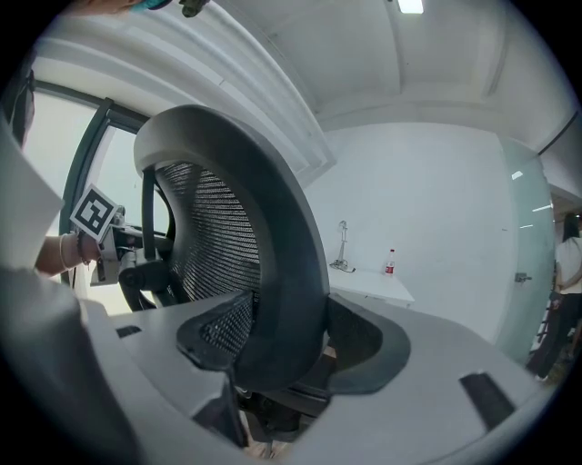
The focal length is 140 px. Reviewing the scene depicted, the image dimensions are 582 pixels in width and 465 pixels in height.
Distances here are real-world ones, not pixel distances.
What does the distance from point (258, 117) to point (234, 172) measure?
1.238 metres

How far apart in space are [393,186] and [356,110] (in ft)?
4.145

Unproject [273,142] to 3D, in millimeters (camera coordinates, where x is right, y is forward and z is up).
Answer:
(-184, 1240, 871)

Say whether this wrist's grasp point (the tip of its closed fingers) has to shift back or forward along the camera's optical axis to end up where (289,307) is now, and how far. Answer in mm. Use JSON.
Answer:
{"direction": "back", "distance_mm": 22}

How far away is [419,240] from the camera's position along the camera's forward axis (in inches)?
36.18

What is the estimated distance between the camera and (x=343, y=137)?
4.612 feet

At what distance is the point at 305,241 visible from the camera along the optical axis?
0.276 feet

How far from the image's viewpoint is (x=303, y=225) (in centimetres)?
8.3

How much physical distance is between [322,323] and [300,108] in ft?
3.811

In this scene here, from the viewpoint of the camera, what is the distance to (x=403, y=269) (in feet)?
3.165

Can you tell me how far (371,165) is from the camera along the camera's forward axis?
1.211 m

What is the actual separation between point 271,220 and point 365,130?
1845mm

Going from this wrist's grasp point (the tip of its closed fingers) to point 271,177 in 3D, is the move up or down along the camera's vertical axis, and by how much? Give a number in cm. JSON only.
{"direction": "up", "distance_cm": 8.4}

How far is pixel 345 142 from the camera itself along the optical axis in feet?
4.552

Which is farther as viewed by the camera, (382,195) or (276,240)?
(382,195)

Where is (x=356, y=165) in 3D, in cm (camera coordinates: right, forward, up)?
(67.6, 129.8, 66.6)

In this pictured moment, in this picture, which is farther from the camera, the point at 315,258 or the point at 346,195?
the point at 346,195

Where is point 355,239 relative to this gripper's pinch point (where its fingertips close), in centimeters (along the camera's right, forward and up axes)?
(60.7, 112.7, -4.6)

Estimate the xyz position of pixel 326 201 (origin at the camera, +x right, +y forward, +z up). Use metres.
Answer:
(0.378, 1.437, 0.299)

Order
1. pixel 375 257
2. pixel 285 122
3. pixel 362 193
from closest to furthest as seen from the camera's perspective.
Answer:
pixel 285 122, pixel 375 257, pixel 362 193

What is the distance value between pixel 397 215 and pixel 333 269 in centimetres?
75.4

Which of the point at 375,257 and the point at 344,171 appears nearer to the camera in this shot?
the point at 375,257

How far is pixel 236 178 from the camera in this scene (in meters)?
0.085

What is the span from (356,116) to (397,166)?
949 millimetres

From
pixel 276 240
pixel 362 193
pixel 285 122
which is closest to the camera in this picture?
pixel 276 240

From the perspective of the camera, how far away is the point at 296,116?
897mm

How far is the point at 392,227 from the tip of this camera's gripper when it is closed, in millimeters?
1313
